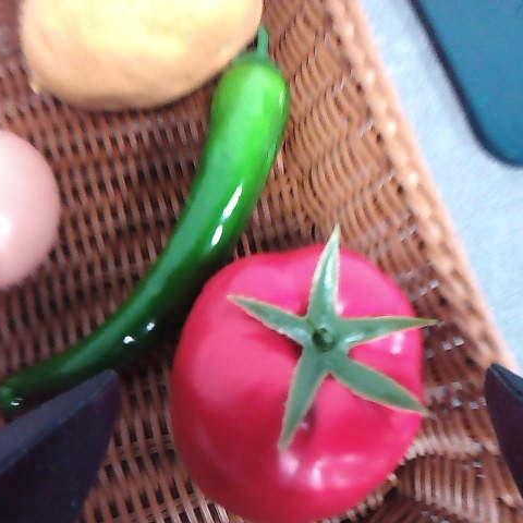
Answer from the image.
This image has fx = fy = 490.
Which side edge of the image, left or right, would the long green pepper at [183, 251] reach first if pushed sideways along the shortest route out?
Left.

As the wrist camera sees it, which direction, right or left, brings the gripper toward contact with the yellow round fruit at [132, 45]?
Left.

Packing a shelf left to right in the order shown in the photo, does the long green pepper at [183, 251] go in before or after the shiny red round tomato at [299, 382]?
Before.

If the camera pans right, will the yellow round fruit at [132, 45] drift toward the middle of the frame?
No.

